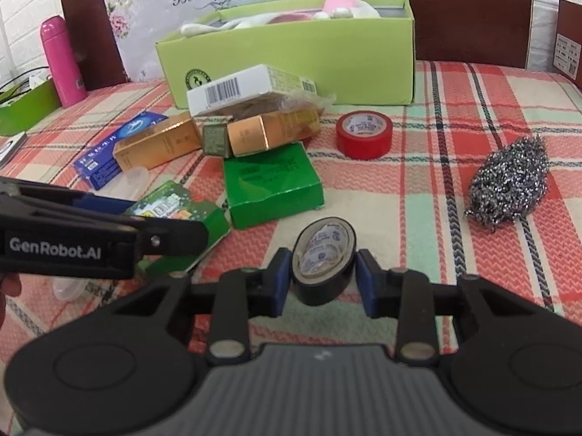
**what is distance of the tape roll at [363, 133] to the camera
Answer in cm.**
25 centimeters

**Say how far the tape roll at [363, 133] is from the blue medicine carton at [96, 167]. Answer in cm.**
25 centimeters

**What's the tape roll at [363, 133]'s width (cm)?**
4 centimeters

